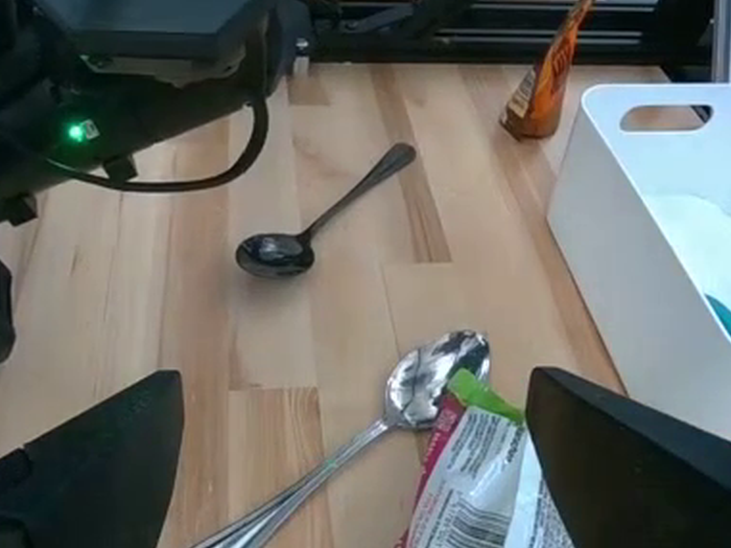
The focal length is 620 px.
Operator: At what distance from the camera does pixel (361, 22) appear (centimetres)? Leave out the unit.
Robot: 49.9
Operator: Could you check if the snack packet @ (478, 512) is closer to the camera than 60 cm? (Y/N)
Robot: Y
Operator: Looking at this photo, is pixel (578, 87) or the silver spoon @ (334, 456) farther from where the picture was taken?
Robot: pixel (578, 87)
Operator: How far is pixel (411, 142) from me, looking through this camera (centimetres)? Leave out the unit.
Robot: 44.5
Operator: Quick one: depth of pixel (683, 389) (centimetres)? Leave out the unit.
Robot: 28.5
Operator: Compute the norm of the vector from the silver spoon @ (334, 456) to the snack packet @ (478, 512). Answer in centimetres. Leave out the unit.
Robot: 7.1
